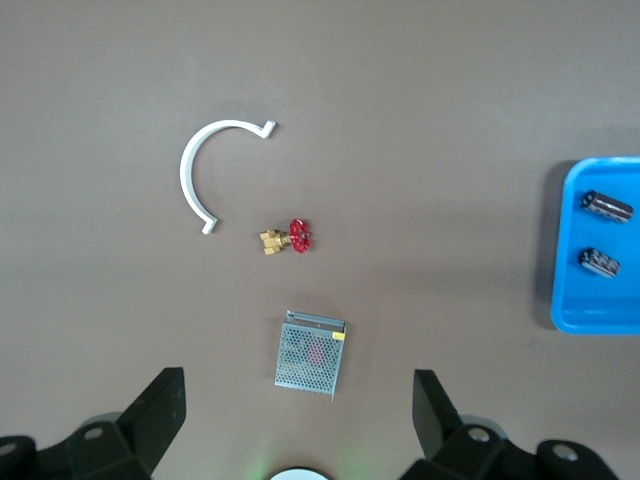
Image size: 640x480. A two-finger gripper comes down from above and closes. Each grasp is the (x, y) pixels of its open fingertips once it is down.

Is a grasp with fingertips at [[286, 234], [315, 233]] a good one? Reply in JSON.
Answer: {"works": true}

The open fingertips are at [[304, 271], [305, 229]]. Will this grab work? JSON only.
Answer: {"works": false, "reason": "finger_hits_object"}

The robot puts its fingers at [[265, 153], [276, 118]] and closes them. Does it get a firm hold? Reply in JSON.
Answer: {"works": false, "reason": "off_balance"}

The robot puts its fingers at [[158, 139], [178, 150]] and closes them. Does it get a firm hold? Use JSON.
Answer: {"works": false, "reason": "misses"}

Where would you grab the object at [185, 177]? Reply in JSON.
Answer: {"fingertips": [[185, 142], [202, 154]]}

